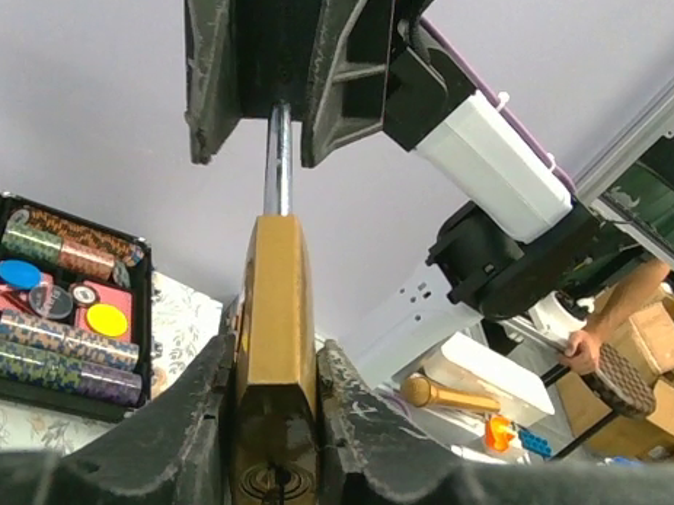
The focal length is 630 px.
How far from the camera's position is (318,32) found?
22.7 cm

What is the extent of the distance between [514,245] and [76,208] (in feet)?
2.045

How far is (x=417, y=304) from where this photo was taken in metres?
0.594

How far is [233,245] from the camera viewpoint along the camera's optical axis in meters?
0.927

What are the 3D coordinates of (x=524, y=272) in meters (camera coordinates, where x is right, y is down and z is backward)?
(0.156, 0.018, -0.540)

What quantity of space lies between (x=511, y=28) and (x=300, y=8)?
600 mm

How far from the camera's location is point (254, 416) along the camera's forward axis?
0.350 feet

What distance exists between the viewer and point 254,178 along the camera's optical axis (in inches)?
34.30

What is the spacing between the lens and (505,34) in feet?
2.528

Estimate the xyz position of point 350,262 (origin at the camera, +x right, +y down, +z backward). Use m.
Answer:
(0.017, 0.016, -0.957)

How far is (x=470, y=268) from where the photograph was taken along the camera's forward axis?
569 millimetres

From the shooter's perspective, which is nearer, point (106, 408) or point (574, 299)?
point (106, 408)

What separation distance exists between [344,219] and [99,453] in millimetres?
843

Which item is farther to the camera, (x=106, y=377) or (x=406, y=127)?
(x=106, y=377)

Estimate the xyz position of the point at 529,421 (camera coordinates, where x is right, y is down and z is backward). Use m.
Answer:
(0.354, 0.315, -1.189)

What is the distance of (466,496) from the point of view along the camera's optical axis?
0.132 ft

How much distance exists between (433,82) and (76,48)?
0.570 metres

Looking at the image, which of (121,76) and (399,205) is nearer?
(121,76)

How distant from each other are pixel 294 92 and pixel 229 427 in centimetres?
16.5

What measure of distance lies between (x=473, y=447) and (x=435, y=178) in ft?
1.500

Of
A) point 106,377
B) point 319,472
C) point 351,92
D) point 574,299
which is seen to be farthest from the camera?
point 574,299

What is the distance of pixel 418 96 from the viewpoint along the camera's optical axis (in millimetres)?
365

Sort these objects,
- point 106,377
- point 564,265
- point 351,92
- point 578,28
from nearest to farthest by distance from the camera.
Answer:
point 351,92
point 564,265
point 106,377
point 578,28
